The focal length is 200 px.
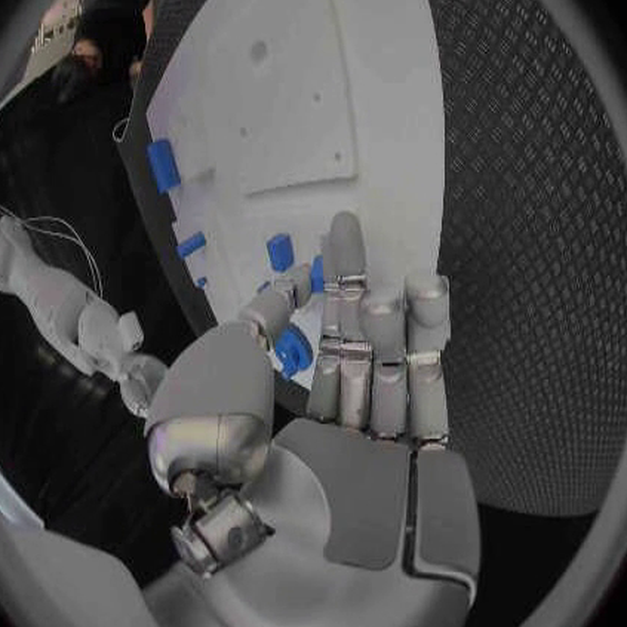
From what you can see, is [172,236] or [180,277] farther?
[180,277]

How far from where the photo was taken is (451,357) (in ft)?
0.447

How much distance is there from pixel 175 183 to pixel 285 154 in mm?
205

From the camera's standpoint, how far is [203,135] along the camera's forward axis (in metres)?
0.151

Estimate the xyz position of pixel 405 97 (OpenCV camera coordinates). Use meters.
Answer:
(0.049, -0.088, 0.073)

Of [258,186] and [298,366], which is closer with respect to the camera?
[258,186]

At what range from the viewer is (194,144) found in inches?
5.97

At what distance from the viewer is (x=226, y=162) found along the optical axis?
0.159 m

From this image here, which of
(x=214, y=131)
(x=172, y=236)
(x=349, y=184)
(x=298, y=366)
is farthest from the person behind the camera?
(x=172, y=236)

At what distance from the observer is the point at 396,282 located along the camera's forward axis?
0.130 m

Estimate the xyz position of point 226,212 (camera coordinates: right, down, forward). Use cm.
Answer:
(-9.6, -8.9, 19.6)

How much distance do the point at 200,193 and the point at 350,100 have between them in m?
0.203

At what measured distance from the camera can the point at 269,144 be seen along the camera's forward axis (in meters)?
0.121

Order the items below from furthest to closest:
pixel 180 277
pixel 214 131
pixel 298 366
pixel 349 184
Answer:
pixel 180 277 → pixel 298 366 → pixel 214 131 → pixel 349 184

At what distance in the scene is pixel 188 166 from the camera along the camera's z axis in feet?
0.558

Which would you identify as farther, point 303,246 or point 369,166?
point 303,246

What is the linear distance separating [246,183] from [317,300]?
104 mm

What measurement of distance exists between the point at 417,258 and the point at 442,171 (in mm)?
45

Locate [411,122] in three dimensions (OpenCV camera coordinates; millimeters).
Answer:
(52, -79, 79)

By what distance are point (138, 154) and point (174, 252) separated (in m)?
0.207

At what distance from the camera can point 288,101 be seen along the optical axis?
0.098 metres

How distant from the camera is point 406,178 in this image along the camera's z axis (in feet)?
0.313
